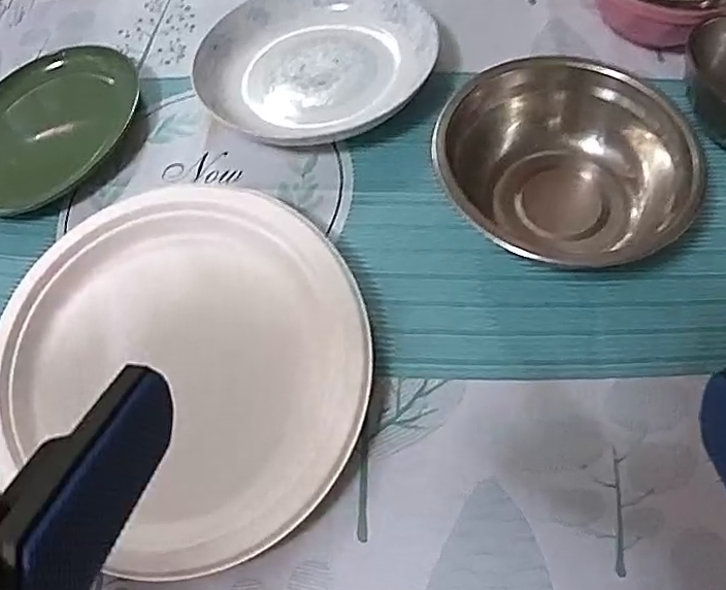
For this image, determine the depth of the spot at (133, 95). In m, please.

About 0.428 m from the camera.

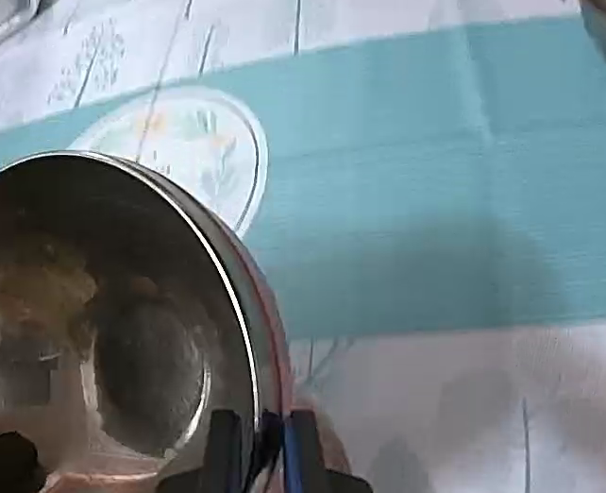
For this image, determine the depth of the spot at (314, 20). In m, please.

About 0.437 m from the camera.

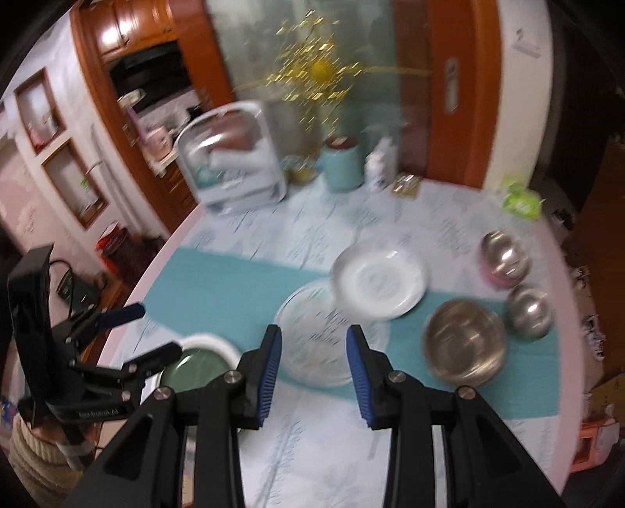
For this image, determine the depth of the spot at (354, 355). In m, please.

About 0.105 m from the camera.

